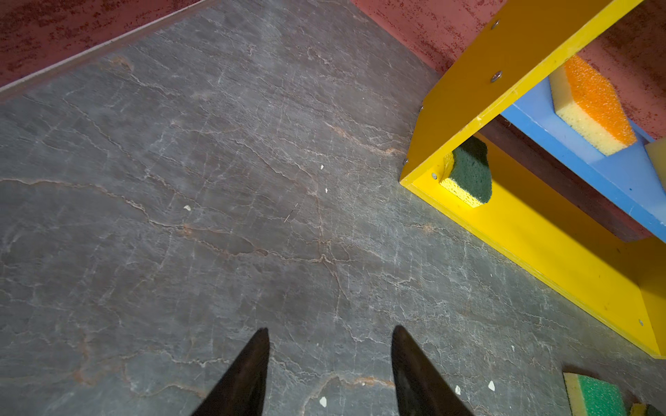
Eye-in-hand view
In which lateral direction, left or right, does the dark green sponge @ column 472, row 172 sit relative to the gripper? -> right
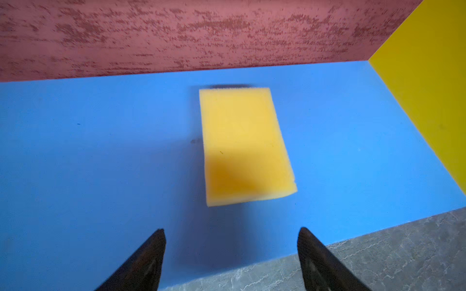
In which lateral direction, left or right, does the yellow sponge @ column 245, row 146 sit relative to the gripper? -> right
